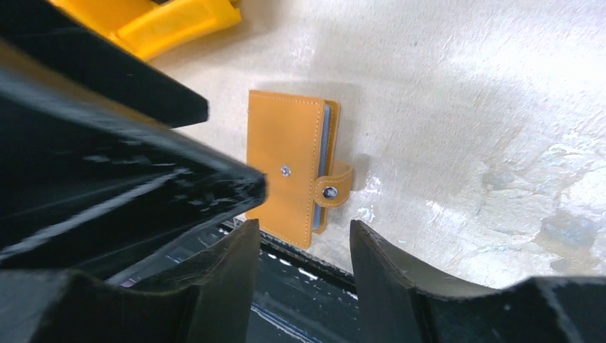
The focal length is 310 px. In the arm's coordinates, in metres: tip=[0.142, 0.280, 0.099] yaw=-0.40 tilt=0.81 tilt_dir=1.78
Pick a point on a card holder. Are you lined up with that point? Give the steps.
Card holder: at (284, 116)
Going straight down, the gripper lands at: (368, 193)
Error right in the picture ≈ -0.049 m
Error up in the picture ≈ 0.054 m
Picture right, in the arm's axes = (cos(yaw), sin(yaw)) = (cos(-0.40), sin(-0.40)) = (0.921, -0.389)
Picture up, in the arm's axes = (-sin(yaw), cos(yaw)) = (0.389, 0.921)
Move = error right × picture right + error up × picture up = -0.049 × (0.921, -0.389) + 0.054 × (0.389, 0.921) = (-0.024, 0.069) m
Goal = tip + move = (0.142, 0.280) + (-0.024, 0.069) = (0.118, 0.349) m
Length of the move = √((-0.024)² + 0.069²) = 0.073 m
Lined up (within 0.02 m)? 0.073 ≥ 0.02, so no
